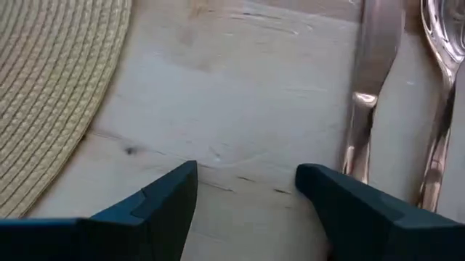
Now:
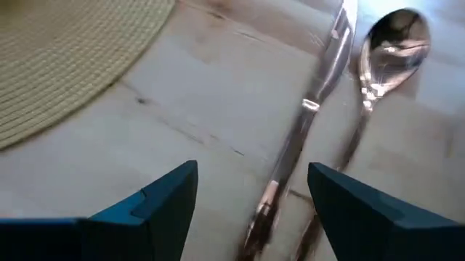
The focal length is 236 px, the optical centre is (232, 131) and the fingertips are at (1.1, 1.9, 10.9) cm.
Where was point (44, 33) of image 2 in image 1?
out of view
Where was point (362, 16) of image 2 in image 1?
out of view
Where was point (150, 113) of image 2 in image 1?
[146, 165]
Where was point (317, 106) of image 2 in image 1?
[373, 97]
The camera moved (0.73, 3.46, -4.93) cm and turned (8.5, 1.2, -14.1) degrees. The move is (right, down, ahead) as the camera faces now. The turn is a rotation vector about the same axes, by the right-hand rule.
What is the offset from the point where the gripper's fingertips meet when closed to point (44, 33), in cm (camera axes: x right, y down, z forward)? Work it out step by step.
Same point in image 1: out of view, so can't triangulate
Estimated depth ≈ 17.4 cm
Right of the camera ≈ -14.0 cm
Down from the camera ≈ -7.3 cm
From the fingertips = (right, down, depth) − fingertips = (-14.0, -7.3, 17.4) − (1.1, 1.9, 10.9) = (-15.1, -9.2, 6.5) cm
Would the fingertips close on that exact spot? no
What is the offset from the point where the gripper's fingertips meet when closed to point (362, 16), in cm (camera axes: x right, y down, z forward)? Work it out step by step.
Same point in image 1: out of view, so can't triangulate
Estimated depth ≈ 19.1 cm
Right of the camera = (x − centre x) × depth / focal length = (362 − 232) × 19.1 / 236 = 10.5 cm
Down from the camera = (y − centre y) × depth / focal length = (16 − 131) × 19.1 / 236 = -9.3 cm
From the fingertips = (right, down, depth) − fingertips = (10.5, -9.3, 19.1) − (1.1, 1.9, 10.9) = (9.4, -11.2, 8.2) cm
Would the fingertips close on that exact spot? no
